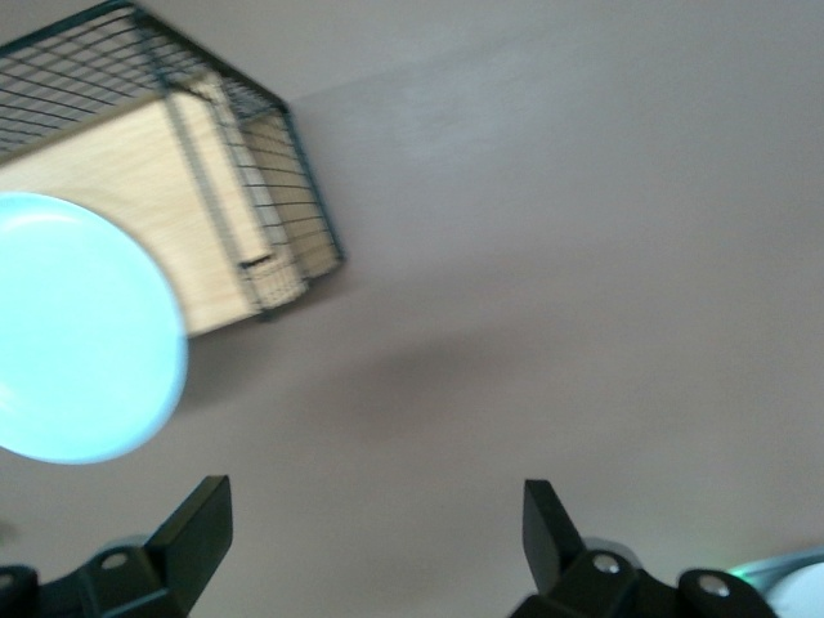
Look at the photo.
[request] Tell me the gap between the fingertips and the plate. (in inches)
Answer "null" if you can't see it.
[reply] 11.6 inches
